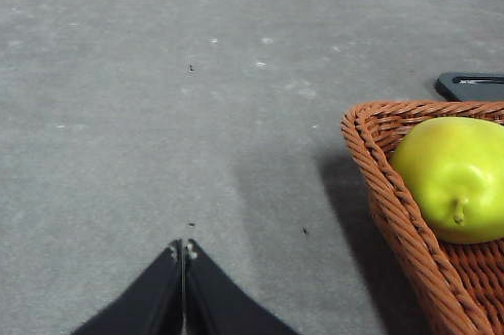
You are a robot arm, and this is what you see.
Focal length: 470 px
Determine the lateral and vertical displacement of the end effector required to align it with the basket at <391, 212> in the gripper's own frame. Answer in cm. Right 10.1 centimeters; down 3.2 centimeters.
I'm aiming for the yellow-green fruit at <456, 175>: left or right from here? Right.
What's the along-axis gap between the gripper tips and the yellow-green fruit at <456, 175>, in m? Around 0.105 meters.
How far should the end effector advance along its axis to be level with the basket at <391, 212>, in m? Around 0.090 meters.
